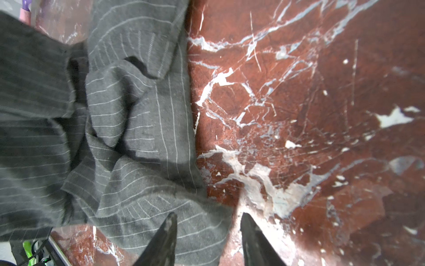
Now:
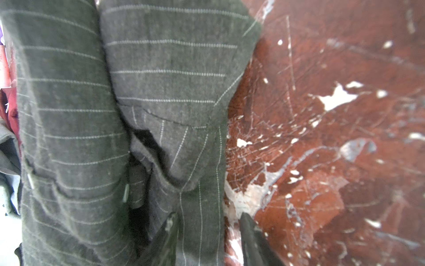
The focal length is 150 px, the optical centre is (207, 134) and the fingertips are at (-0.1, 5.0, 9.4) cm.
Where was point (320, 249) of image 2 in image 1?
[354, 248]
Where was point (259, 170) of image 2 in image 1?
[304, 171]
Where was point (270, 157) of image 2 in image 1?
[318, 161]
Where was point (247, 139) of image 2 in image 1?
[296, 142]
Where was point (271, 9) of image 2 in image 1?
[342, 31]
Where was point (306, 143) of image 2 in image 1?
[357, 153]
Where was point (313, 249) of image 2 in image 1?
[348, 248]
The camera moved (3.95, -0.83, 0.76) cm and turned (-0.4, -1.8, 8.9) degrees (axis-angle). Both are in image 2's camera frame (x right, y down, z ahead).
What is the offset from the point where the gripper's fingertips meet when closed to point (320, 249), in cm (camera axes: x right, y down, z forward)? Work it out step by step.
In image 1: (354, 248)
Lens distortion: small
Without the rotation = (354, 248) rotated by (0.4, 1.8, -8.9) degrees = (379, 225)
Parallax in x = 379 − 320 = 59 px
Pixels from centre = 379 − 207 = 172 px
Depth = (focal length × move right − pixels from centre × move ahead) / parallax = (150 × 3.95 − 172 × 0.76) / 59 = (592.5 − 130.72) / 59 = 461.78 / 59 = 7.8 cm
Right of the camera ≈ 5.9 cm
Down from the camera ≈ 5.7 cm
Offset = (right, down, depth) − fingertips = (5.9, 5.7, 7.8) − (-0.1, 5.0, 9.4) = (6.0, 0.7, -1.6) cm
Between the fingers? no
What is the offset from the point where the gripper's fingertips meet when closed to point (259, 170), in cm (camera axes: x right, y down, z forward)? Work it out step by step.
In image 1: (304, 171)
Lens distortion: small
Without the rotation = (304, 171) rotated by (0.4, 1.8, -8.9) degrees = (315, 155)
Parallax in x = 315 − 259 = 56 px
Pixels from centre = 315 − 207 = 108 px
Depth = (focal length × move right − pixels from centre × move ahead) / parallax = (150 × 3.95 − 108 × 0.76) / 56 = (592.5 − 82.08) / 56 = 510.42 / 56 = 9.1 cm
Right of the camera = (x − centre x) × depth / focal length = (259 − 207) × 9.1 / 150 = 3.2 cm
Down from the camera = (y − centre y) × depth / focal length = (170 − 134) × 9.1 / 150 = 2.2 cm
Offset = (right, down, depth) − fingertips = (3.2, 2.2, 9.1) − (-0.1, 5.0, 9.4) = (3.3, -2.8, -0.3) cm
Between the fingers? no
